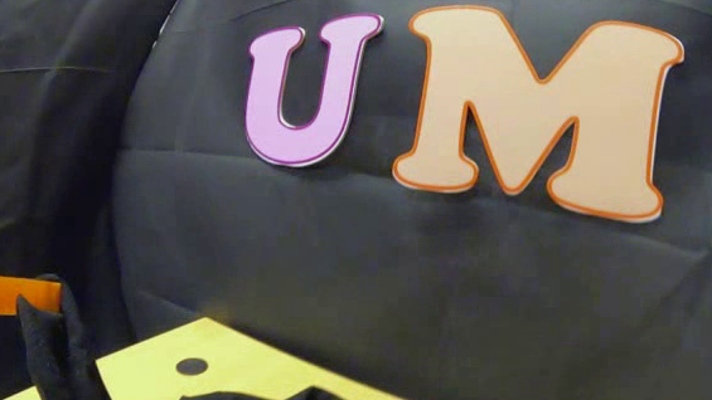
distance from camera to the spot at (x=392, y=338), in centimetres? It's about 60.6 centimetres away.
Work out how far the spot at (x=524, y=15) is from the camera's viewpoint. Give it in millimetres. Close to 539 millimetres.
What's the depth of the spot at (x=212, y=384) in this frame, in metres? It's 0.554 metres away.
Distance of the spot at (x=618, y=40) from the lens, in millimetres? 474 millimetres or so.
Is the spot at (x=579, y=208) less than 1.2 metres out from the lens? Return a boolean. true
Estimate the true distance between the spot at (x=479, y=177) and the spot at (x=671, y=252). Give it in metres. 0.282 metres or so.
